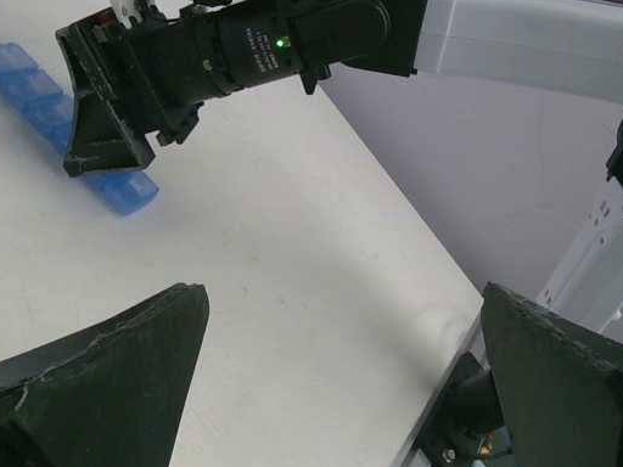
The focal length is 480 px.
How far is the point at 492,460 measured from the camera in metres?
0.54

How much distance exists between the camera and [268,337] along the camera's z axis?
0.43 metres

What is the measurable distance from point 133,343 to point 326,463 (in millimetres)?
339

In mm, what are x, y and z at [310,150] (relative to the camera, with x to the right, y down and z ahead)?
(0, -118, 681)

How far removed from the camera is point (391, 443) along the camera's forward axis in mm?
455

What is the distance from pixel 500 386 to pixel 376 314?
436mm

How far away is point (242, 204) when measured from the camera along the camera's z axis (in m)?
0.52

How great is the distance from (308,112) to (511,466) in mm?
564

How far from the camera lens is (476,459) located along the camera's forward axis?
1.687 feet

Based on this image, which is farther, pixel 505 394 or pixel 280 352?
pixel 280 352

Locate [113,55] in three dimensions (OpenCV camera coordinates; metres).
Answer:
(-0.130, -0.118, 0.322)

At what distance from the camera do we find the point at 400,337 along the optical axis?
1.851 ft

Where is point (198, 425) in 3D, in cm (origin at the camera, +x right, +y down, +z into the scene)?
(-8.0, 13.7, 34.5)

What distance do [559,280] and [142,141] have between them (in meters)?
0.36

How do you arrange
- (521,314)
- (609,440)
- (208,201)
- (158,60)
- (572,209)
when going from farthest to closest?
(572,209) → (208,201) → (158,60) → (521,314) → (609,440)

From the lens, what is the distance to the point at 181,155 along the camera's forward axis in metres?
0.50

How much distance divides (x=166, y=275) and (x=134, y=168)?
0.09 metres

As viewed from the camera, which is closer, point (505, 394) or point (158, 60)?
point (505, 394)

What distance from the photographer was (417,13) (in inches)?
11.00

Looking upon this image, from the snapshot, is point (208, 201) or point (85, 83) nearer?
point (85, 83)

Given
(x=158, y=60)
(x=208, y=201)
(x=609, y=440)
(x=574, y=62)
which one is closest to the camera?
(x=609, y=440)

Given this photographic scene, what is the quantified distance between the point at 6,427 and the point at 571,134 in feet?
2.55

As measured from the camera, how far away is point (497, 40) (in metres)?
0.29
